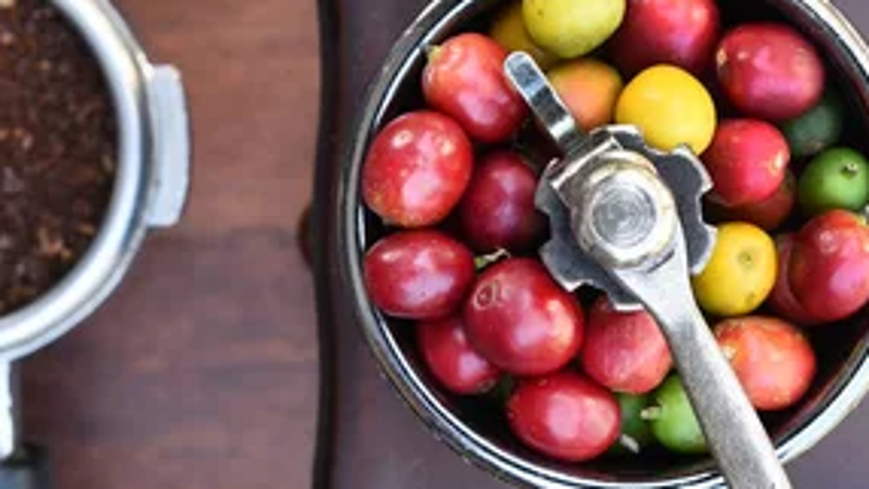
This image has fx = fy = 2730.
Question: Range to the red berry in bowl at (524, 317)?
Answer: 37.3 centimeters from the camera.

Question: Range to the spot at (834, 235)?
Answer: 37.8 centimeters from the camera.

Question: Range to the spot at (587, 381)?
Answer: 38.2 centimeters from the camera.

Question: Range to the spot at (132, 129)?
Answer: 44.3 centimeters from the camera.

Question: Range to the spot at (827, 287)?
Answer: 38.0 centimeters from the camera.

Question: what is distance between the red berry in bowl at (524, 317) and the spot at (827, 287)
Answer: It's about 4.3 centimeters.

